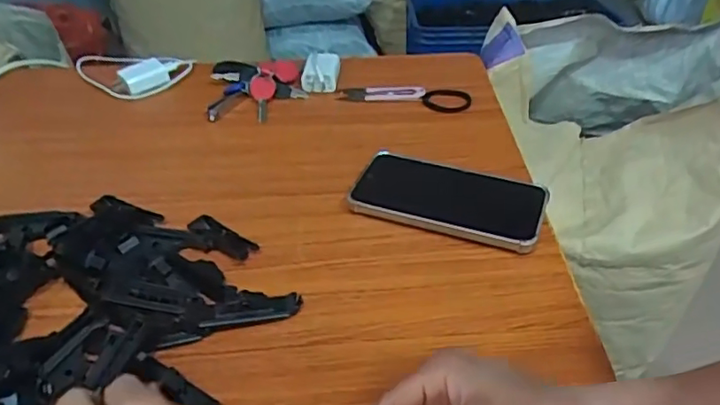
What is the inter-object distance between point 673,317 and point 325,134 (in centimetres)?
55.3

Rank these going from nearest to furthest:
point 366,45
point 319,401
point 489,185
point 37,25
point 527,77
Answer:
point 319,401 < point 489,185 < point 527,77 < point 37,25 < point 366,45

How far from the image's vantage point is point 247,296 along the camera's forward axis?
42.1 centimetres

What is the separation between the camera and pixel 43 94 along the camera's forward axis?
0.698 meters

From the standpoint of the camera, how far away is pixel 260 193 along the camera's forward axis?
55.4 cm

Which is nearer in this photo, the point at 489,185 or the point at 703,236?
the point at 489,185

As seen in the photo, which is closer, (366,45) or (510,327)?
(510,327)

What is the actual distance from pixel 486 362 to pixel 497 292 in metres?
0.133

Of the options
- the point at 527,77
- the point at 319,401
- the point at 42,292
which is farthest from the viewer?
the point at 527,77

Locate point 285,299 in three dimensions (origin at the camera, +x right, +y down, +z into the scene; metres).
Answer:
(-0.054, 0.071, 0.435)

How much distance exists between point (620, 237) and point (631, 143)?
16.1 centimetres

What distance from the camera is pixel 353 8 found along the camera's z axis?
198.1cm

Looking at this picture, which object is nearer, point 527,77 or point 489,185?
point 489,185

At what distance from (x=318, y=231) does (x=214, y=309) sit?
0.119m

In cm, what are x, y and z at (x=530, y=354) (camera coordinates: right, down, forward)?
(11.8, 10.5, 39.9)

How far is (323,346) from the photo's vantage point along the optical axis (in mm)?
415

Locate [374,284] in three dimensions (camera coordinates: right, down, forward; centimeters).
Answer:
(1.1, 6.4, 45.4)

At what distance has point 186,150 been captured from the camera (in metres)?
0.609

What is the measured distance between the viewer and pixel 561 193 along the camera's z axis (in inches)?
29.43

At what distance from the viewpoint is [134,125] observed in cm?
65.0

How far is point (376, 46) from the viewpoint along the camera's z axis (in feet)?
6.861

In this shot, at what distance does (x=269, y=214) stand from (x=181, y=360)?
0.158 metres

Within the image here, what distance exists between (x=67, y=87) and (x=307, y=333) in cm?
47.9
